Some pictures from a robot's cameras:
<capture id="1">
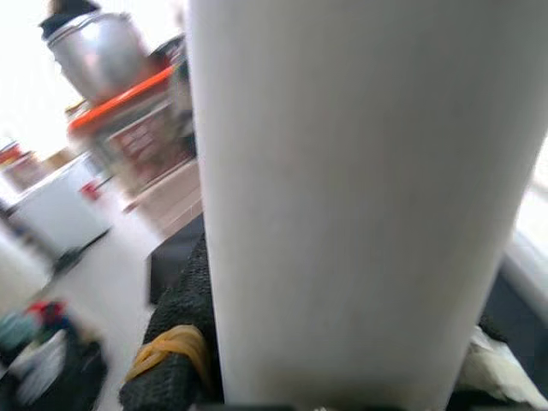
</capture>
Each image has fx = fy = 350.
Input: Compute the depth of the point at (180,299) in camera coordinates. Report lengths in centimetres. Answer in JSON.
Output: {"result_cm": 6.9}
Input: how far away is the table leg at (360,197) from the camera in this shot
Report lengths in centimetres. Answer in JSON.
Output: {"result_cm": 4.7}
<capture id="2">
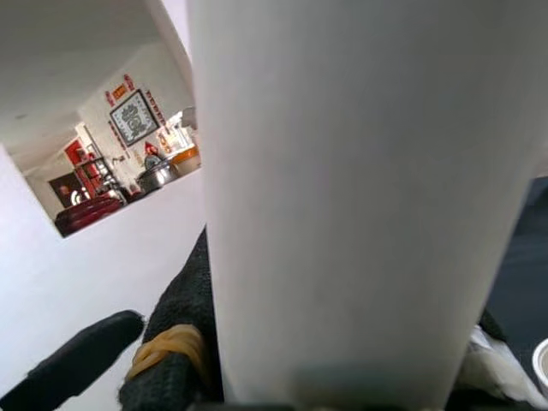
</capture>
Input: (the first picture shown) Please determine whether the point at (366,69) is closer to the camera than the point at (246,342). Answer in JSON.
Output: {"result": true}
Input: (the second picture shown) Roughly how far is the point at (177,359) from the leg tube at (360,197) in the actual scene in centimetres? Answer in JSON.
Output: {"result_cm": 4.6}
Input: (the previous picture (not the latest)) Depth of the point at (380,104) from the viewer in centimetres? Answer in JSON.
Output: {"result_cm": 4.3}
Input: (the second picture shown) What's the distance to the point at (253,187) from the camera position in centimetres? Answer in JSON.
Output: {"result_cm": 5.3}
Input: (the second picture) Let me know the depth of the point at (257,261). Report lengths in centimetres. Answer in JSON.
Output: {"result_cm": 5.6}
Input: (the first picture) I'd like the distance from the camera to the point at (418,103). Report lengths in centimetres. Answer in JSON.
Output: {"result_cm": 4.3}
